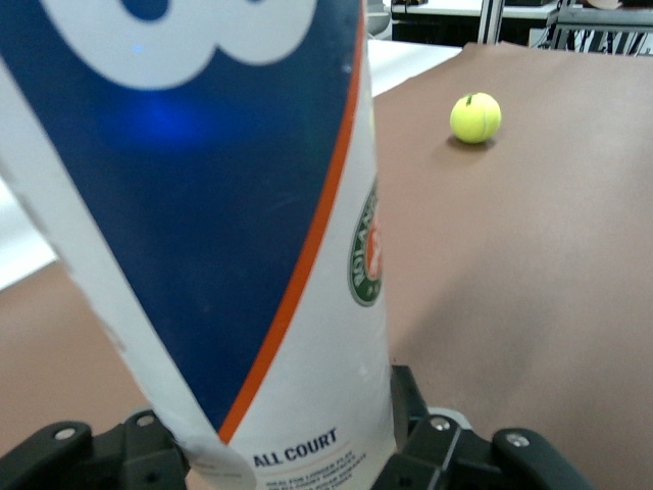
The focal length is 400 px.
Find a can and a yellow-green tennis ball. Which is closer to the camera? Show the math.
Can: at (187, 140), depth: about 6.4 cm
Yellow-green tennis ball: at (474, 119), depth: about 54.8 cm
Depths: 6.4 < 54.8
Answer: can
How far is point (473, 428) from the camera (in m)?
0.25
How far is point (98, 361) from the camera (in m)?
0.31
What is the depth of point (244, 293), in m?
0.08
